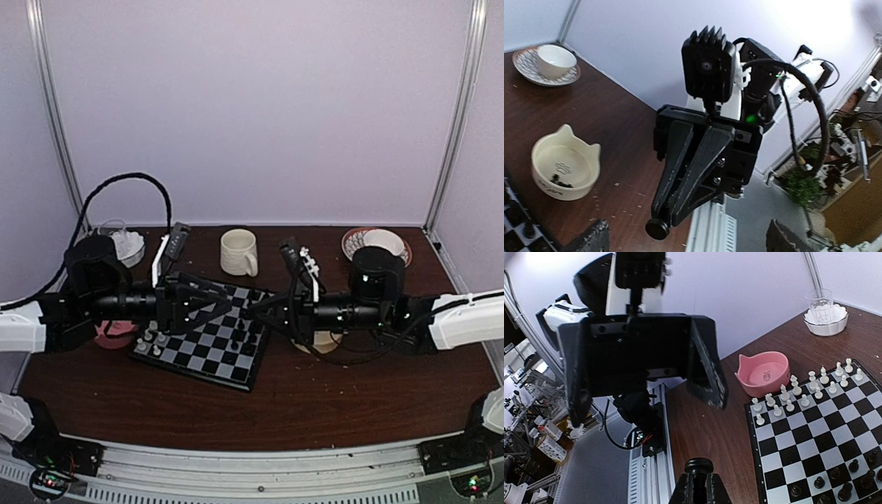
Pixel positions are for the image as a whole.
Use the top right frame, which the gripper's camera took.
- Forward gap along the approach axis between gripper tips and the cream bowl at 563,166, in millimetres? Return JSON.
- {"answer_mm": 216}
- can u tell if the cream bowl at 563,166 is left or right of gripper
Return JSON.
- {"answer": "left"}
